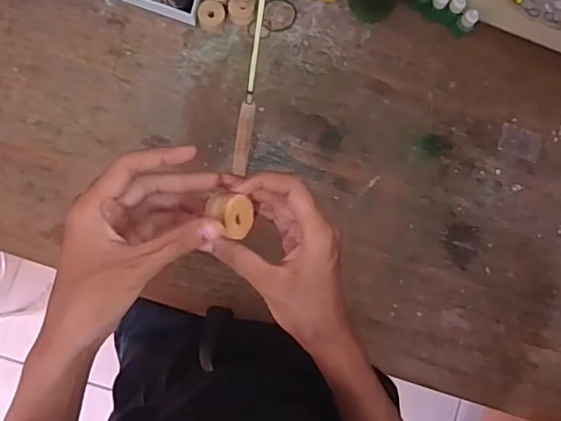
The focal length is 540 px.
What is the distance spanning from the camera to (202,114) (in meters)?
0.694

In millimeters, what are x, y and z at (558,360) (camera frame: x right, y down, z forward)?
(375, 202, 699)

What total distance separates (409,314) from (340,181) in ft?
0.639

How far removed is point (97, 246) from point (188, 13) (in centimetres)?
40.7

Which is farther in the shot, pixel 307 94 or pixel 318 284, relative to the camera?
pixel 307 94

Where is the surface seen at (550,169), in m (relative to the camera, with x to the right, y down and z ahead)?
(0.375, -0.056, 0.714)

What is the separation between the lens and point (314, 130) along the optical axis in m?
0.702

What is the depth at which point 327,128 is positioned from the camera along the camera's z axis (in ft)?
2.302

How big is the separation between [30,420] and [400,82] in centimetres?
56.7

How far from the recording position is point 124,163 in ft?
1.215

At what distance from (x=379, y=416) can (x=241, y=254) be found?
0.533ft

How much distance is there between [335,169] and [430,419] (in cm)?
97.8

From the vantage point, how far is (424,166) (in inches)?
27.64

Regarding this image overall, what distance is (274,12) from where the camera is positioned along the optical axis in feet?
2.303

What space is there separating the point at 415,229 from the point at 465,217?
7.0cm

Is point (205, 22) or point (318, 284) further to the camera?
point (205, 22)

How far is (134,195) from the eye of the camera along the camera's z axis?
1.282 ft

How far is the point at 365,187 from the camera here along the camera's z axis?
0.696 metres

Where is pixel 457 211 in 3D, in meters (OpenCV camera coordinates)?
(0.237, 0.001, 0.698)

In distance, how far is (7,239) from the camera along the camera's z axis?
67.9 cm
